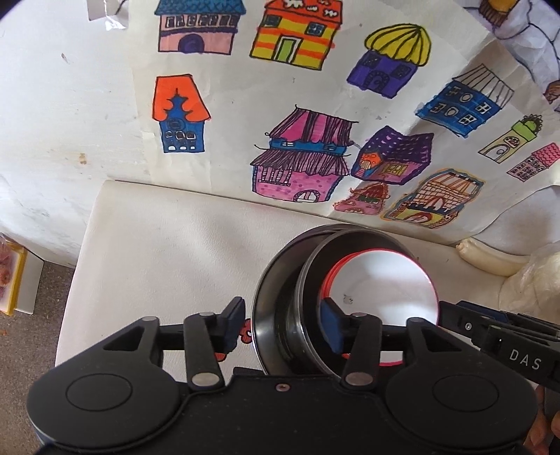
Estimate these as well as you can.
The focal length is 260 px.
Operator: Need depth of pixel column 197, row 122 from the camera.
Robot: Close to 17.1 centimetres.
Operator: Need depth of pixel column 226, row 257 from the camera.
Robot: Close to 23.3 centimetres.
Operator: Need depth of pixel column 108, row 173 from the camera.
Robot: Close to 22.7 centimetres.
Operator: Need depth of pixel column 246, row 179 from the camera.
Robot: Close to 23.2 centimetres.
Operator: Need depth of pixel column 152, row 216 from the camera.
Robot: Close to 22.9 centimetres.
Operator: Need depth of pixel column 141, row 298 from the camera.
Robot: Close to 20.1 centimetres.
